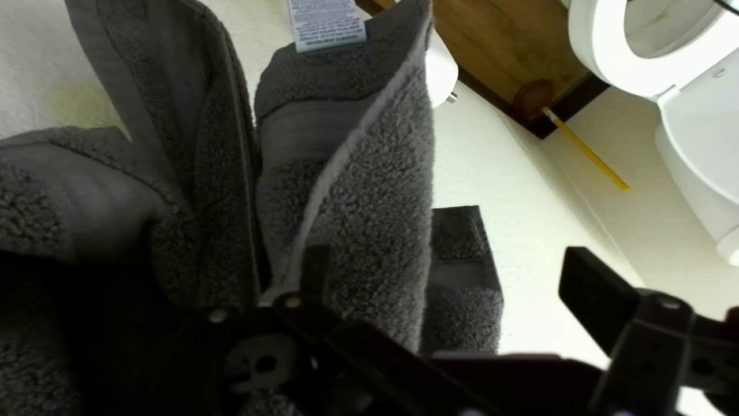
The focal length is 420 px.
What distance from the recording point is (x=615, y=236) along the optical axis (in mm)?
1236

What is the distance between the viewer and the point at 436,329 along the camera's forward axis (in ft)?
0.854

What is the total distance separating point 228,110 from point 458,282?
204 millimetres

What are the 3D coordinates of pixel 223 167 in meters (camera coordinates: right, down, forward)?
(-0.097, -0.028, 0.278)

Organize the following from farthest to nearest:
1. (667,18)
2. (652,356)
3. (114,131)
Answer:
(667,18) → (114,131) → (652,356)

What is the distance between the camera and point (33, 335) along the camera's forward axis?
169 millimetres

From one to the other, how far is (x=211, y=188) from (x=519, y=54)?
1231 millimetres

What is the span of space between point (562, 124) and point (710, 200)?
499 mm

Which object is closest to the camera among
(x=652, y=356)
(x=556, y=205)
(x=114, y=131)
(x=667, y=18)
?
(x=652, y=356)

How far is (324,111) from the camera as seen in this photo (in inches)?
10.25

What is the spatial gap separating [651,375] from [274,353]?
0.283 ft

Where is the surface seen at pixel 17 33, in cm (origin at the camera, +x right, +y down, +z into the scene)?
(-27.4, -13.7, 33.0)

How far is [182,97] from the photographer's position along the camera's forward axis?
322 millimetres

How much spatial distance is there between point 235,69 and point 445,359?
277 millimetres

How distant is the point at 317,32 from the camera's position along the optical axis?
0.943 feet

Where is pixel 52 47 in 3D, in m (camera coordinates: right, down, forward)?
(-0.259, -0.132, 0.345)

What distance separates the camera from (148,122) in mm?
277

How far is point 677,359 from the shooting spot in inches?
3.41

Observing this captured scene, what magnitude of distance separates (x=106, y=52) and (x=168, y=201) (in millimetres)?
143

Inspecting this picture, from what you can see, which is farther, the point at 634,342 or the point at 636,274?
the point at 636,274

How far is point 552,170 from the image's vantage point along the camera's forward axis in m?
1.328

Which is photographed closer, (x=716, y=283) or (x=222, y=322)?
(x=222, y=322)
